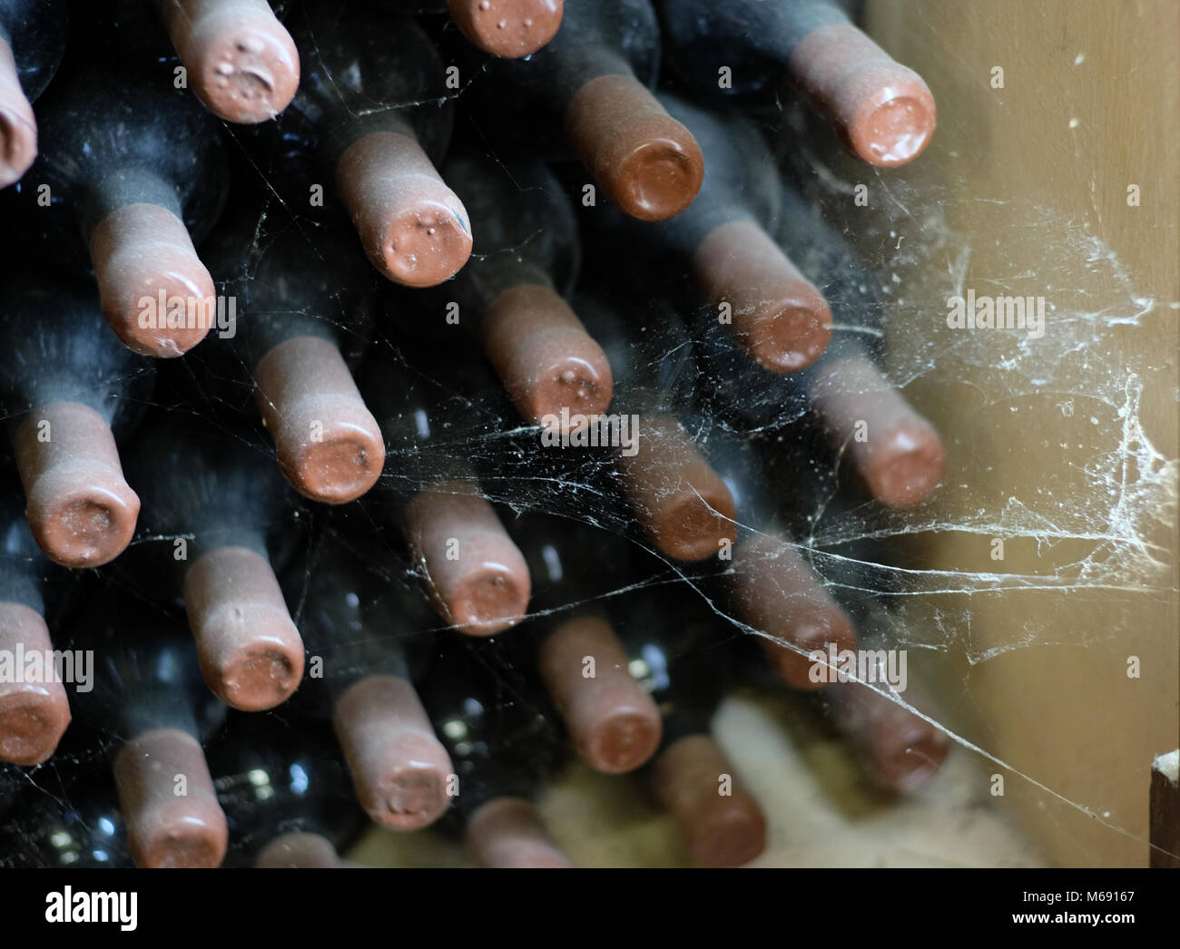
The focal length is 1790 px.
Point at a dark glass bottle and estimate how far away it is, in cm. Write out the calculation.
Position in the image: (834, 376)
Endpoints: (782, 192), (898, 506)
Size in pixels = √((898 - 782)² + (506 - 192)²) = 335 px
Real size ≈ 10.5 cm
Depth = focal length · real size / size in pixels = 1790 · 10.5 / 335 = 56.1 cm
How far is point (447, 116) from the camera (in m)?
0.514
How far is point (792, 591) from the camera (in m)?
0.580
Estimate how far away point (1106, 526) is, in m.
0.598
